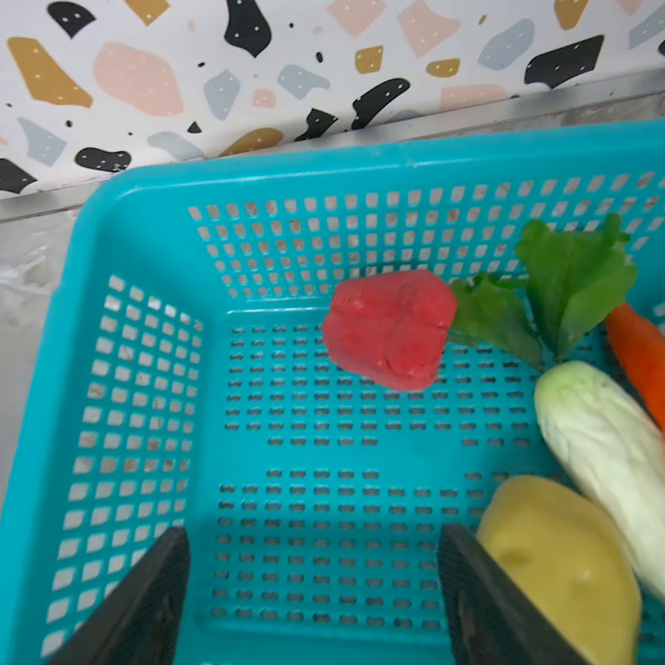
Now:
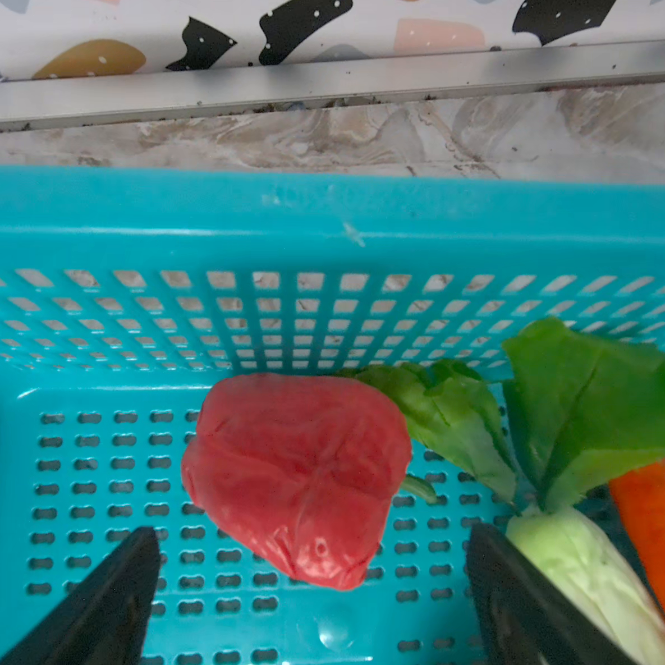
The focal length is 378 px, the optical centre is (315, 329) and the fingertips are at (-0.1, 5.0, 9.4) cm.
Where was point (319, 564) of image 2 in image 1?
[405, 367]
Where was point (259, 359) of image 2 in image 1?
[361, 279]
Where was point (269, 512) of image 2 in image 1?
[375, 340]
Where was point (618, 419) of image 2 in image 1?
[584, 272]
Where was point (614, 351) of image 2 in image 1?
[579, 236]
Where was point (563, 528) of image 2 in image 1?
[572, 367]
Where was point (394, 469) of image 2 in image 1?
[445, 310]
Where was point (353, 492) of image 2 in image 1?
[422, 324]
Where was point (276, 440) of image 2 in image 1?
[377, 299]
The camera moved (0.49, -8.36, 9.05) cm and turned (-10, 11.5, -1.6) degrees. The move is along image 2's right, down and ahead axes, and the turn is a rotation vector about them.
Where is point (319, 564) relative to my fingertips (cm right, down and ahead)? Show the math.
Same point in image 1: (405, 367)
Lens distortion: small
Corrected for the turn = (405, 367) rotated by (10, -11.5, 1.6) degrees = (327, 302)
Shift in y = 302 - 564 = -262 px
Pixels from centre = 302 - 329 = -27 px
Depth = (focal length × move down - pixels from centre × move ahead) / shift = (378 × (-8.36) - (-27) × 9.05) / (-262) = (-3160.08 - (-244.35)) / (-262) = -2915.73 / (-262) = 11.1 cm
Right of the camera ≈ 0.1 cm
Down from the camera ≈ 6.5 cm
From the fingertips = (right, down, depth) - fingertips = (0.1, 6.5, 11.1) - (-0.1, 5.0, 9.4) = (0.2, 1.5, 1.7) cm
Between the fingers? no
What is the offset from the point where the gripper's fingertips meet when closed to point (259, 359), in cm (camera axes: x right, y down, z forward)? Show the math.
Same point in image 1: (361, 279)
Lens distortion: small
Corrected for the turn = (361, 279) rotated by (10, -11.5, 1.6) degrees = (287, 210)
Shift in y = 210 - 359 = -149 px
Pixels from centre = 210 - 329 = -119 px
Depth = (focal length × move down - pixels from centre × move ahead) / shift = (378 × (-8.36) - (-119) × 9.05) / (-149) = (-3160.08 - (-1076.95)) / (-149) = -2083.13 / (-149) = 14.0 cm
Right of the camera = (x - centre x) × depth / focal length = (259 - 315) × 14.0 / 378 = -2.1 cm
Down from the camera = (y - centre y) × depth / focal length = (359 - 329) × 14.0 / 378 = 1.1 cm
From the fingertips = (right, down, depth) - fingertips = (-2.1, 1.1, 14.0) - (-0.1, 5.0, 9.4) = (-2.0, -3.9, 4.6) cm
Between the fingers? no
